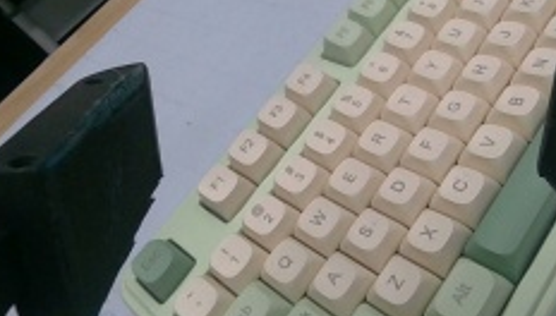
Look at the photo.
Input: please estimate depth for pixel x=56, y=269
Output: about 3.0 inches
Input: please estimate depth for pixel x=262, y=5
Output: about 13.6 inches
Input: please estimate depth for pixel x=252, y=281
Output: about 7.4 inches
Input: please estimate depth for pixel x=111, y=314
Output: about 9.8 inches
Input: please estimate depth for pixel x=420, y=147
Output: about 7.1 inches
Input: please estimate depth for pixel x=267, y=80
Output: about 11.7 inches
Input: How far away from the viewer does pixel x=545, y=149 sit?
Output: about 3.9 inches
